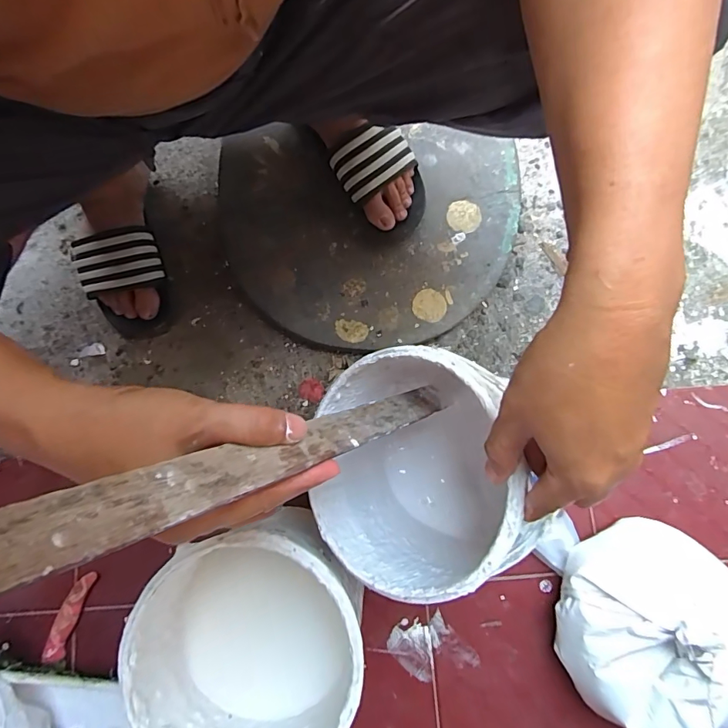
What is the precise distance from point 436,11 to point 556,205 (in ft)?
1.361

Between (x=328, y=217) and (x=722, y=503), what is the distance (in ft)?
1.978

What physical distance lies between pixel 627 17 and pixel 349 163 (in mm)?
421

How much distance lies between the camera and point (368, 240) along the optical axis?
0.589 metres

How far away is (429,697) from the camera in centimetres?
49.0

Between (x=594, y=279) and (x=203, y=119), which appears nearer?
(x=594, y=279)

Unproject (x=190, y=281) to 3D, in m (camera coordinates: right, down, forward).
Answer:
(-0.240, -0.114, 0.606)

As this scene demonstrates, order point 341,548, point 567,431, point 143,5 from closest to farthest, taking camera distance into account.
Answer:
point 567,431 < point 143,5 < point 341,548

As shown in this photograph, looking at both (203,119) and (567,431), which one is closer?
(567,431)

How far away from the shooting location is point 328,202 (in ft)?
1.978

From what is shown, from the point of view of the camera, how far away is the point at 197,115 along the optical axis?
1.215 ft

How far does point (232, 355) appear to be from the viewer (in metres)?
0.594

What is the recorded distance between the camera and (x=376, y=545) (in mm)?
383

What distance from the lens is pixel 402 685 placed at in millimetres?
493

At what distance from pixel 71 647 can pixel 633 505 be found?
26.51 inches

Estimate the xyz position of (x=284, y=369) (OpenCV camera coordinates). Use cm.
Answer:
(-10.8, 0.8, 59.2)

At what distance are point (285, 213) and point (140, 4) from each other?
37.1cm

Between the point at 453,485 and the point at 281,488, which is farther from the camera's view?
the point at 453,485

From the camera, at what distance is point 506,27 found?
268mm

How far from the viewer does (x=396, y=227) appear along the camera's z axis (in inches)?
22.99

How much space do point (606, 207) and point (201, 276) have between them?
0.545 m

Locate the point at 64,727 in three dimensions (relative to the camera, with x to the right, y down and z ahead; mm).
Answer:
(-318, 386, 465)

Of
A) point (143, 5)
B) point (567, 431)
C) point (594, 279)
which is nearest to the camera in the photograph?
point (594, 279)
